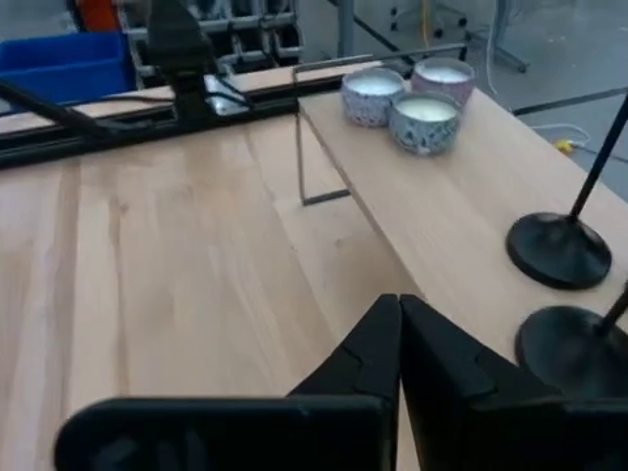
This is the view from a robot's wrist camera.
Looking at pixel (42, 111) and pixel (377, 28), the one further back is pixel (377, 28).
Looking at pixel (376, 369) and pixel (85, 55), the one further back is pixel (85, 55).
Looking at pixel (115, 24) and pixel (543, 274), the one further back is pixel (115, 24).
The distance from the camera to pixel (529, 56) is 3.04 m.
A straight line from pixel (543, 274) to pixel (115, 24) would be 2.98 m long.
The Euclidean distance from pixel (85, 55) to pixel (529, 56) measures 2.96 m.
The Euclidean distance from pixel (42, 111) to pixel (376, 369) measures 0.69 m.
